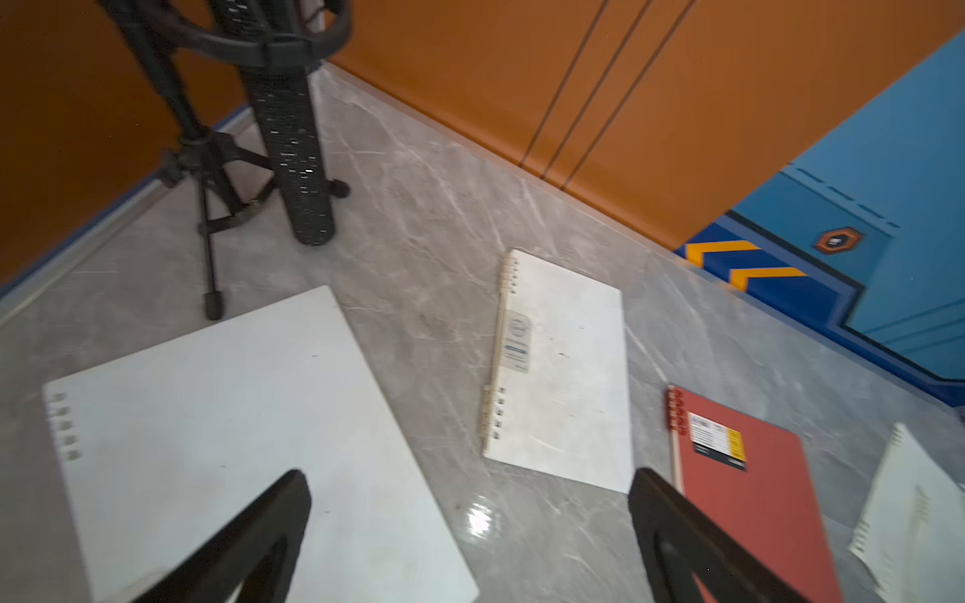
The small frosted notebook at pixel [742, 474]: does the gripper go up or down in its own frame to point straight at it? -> Down.
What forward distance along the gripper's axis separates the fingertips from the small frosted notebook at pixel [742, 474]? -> Roughly 18.1cm.
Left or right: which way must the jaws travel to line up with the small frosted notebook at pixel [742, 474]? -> Right.
